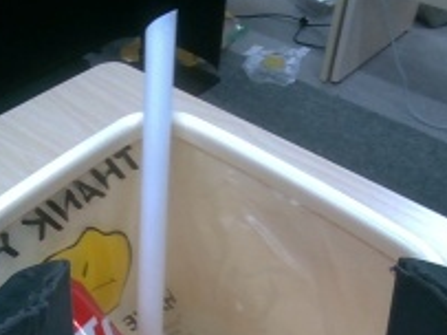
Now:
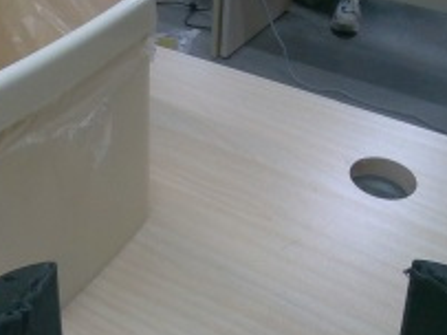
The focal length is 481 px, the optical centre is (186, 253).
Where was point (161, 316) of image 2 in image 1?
out of view
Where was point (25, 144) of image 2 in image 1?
out of view
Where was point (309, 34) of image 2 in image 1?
[430, 59]
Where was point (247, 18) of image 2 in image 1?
[365, 41]
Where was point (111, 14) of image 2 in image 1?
out of view
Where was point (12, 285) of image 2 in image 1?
on the gripper
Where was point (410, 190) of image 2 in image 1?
out of view
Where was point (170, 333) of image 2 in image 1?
out of view
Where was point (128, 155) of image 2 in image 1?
out of view
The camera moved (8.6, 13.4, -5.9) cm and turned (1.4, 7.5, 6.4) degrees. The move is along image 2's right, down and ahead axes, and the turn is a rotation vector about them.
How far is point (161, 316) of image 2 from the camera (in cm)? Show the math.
Match in image 1: out of view, so can't triangulate
Depth ~ 28.0 cm
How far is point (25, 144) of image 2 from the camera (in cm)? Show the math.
Match in image 1: out of view, so can't triangulate
Depth ~ 19.1 cm
